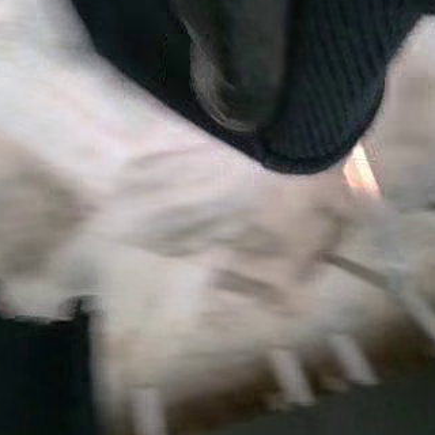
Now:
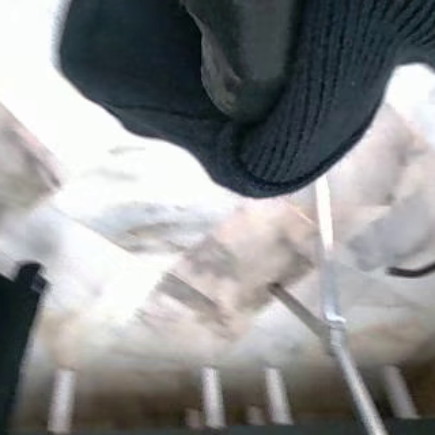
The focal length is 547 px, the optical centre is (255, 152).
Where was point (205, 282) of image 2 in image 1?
[257, 267]
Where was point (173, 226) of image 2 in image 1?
[212, 223]
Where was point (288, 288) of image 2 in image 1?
[341, 252]
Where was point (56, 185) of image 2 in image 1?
[90, 211]
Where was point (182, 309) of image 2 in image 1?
[241, 299]
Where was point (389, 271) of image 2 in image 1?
[432, 209]
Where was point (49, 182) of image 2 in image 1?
[83, 211]
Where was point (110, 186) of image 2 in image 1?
[143, 199]
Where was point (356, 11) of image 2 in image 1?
on the gripper
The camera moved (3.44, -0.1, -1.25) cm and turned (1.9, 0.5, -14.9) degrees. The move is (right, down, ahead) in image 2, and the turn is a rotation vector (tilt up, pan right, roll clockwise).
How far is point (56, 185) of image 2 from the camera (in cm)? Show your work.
Same point in image 1: (90, 211)
Lens distortion: small
Corrected for the turn = (90, 211) rotated by (-1.9, -0.5, 14.9) degrees = (72, 184)
Disparity in x = 72 − 56 = 16 px
Pixels from centre = 72 − 255 = -183 px
Depth = (focal length × move right − pixels from centre × move ahead) ÷ disparity = (547 × 3.44 − (-183) × (-1.25)) ÷ 16 = (1881.68 − 228.75) ÷ 16 = 1652.93 ÷ 16 = 103.3 cm
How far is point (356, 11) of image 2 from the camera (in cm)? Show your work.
Same point in image 1: it moves with the camera, so can't triangulate
Depth by eye ≈ 6.4 cm
